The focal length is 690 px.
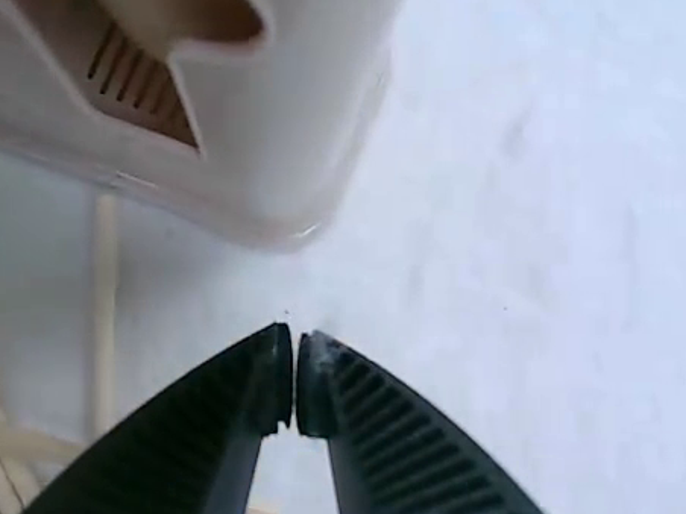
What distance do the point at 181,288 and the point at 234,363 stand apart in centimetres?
6.9

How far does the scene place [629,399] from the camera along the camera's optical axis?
0.191 meters

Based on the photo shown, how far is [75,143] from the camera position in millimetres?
172

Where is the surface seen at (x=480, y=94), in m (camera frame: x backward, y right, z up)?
(-0.202, 0.040, 0.047)

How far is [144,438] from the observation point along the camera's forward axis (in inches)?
3.92

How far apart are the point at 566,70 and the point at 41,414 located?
175 mm

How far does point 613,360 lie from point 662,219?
0.142ft

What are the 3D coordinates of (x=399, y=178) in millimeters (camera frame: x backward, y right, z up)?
(-196, 16, 22)

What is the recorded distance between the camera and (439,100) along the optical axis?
0.200 metres

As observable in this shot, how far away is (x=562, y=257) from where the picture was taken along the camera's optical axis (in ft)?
0.643

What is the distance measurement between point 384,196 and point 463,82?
0.042 meters

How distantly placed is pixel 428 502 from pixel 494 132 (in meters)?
0.133

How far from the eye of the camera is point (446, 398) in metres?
0.187

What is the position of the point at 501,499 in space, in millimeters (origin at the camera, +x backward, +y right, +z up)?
(-91, 21, -31)

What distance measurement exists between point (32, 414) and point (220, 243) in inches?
2.57

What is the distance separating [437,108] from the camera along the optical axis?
0.200m

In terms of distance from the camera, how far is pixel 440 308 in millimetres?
190

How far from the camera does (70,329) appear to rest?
18.0 centimetres
